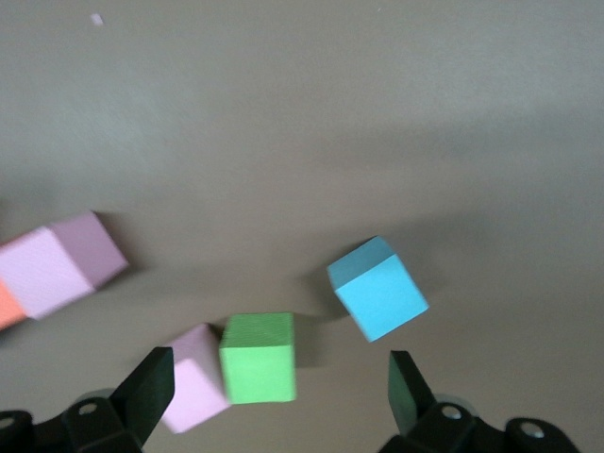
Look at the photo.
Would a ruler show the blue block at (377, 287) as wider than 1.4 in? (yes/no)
Yes
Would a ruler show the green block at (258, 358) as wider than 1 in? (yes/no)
Yes
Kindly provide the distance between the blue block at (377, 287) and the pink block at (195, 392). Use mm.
About 189 mm, straight-line.
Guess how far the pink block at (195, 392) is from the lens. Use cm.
Approximately 32.9 cm.
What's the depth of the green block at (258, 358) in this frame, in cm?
It's about 32.2 cm away.
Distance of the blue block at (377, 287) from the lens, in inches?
Around 12.3 in.
